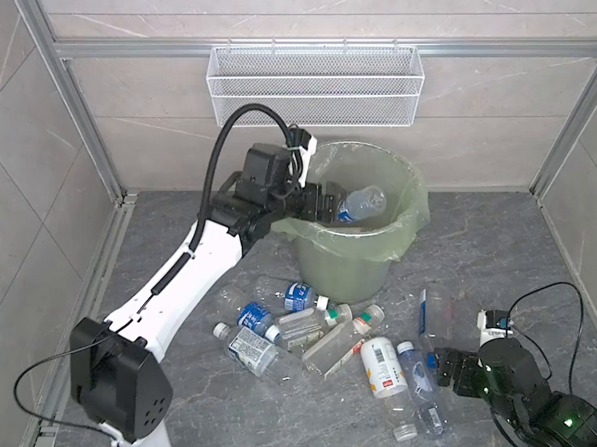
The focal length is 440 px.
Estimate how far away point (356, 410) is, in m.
0.858
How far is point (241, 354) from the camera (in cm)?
86.7
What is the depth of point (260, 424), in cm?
84.3
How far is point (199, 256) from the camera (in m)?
0.532
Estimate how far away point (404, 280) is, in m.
1.049
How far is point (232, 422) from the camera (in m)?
0.844
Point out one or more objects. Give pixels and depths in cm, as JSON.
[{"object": "clear bottle green ring cap", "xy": [296, 331], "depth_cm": 90.2}]
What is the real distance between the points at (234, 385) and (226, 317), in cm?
14.7
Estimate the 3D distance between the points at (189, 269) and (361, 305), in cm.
55.5
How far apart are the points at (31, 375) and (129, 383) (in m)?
0.620
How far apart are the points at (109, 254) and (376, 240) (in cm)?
72.0
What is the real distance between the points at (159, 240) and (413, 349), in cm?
67.1
